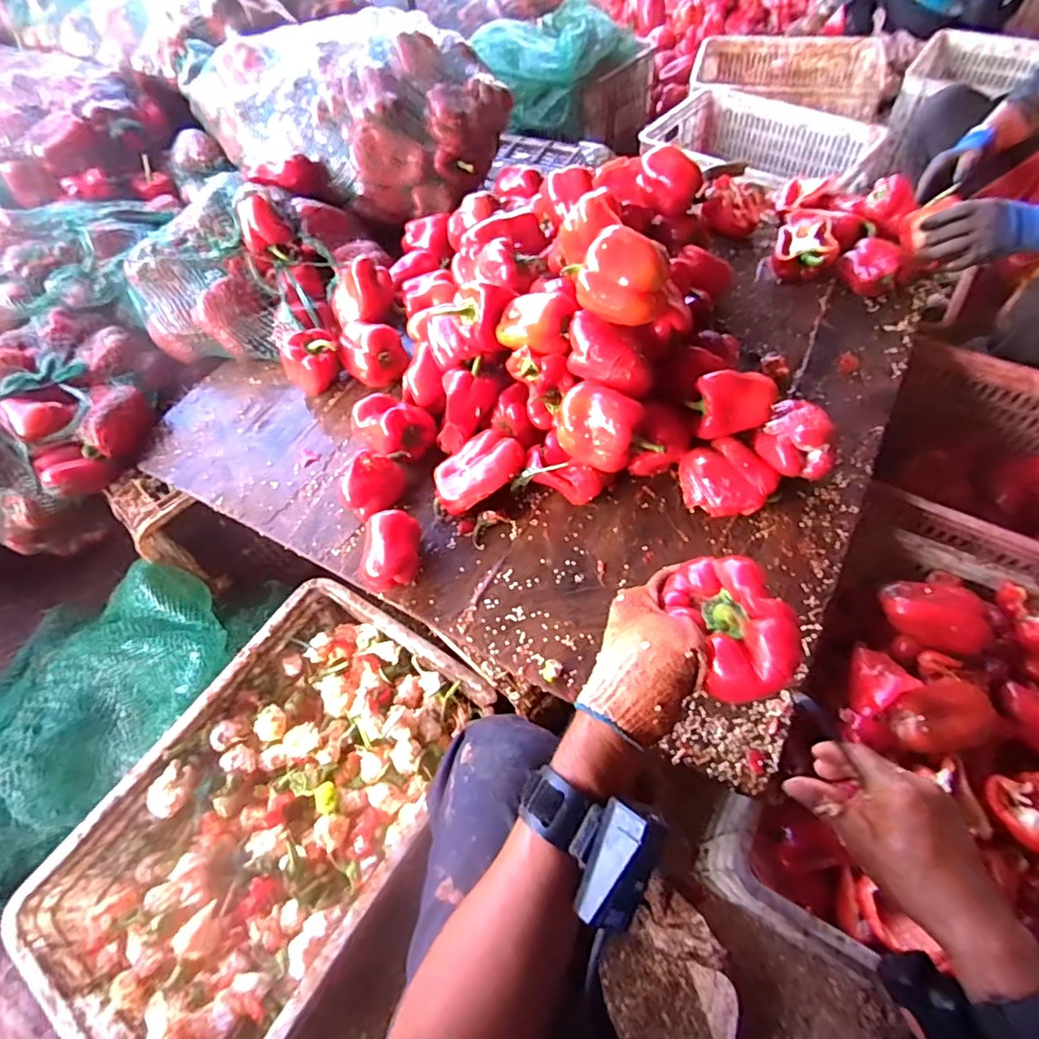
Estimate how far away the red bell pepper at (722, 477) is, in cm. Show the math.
Opposite edges: (677, 477), (779, 477)
Real span ≈ 13.1 cm
Span in the image = 779 - 677 = 102 px
Focal length ≈ 580 px
Distance from the camera = focal length × real span / span in the image = 580 × 13.1 / 102 = 74.5 cm
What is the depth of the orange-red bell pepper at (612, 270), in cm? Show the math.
Opposite edges: (621, 224), (621, 326)
Real span ≈ 11.7 cm
Span in the image = 326 - 224 = 102 px
Distance from the camera = focal length × real span / span in the image = 580 × 11.7 / 102 = 66.5 cm
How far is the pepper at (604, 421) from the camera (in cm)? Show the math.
Opposite edges: (555, 413), (633, 442)
Real span ≈ 10.0 cm
Span in the image = √((633 - 555)² + (442 - 413)²) = 83 px
Distance from the camera = focal length × real span / span in the image = 580 × 10.0 / 83 = 69.9 cm
